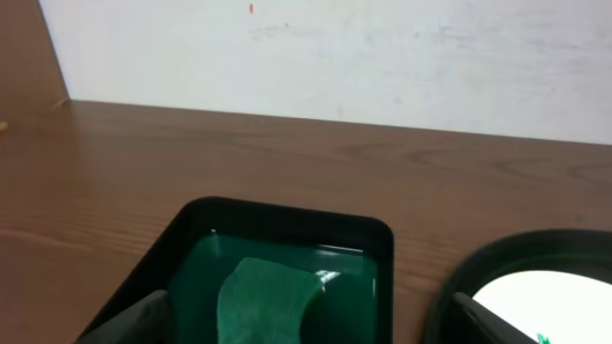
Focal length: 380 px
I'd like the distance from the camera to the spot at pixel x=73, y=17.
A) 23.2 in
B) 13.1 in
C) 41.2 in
A) 23.2 in
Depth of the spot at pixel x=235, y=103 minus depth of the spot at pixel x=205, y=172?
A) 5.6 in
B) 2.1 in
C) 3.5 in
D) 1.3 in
A) 5.6 in
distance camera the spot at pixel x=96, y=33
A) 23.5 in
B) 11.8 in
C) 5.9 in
A) 23.5 in
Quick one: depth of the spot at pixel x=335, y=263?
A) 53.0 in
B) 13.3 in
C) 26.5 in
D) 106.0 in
B) 13.3 in
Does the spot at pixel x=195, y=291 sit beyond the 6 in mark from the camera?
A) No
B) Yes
B) Yes
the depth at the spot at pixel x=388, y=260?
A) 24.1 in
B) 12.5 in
B) 12.5 in
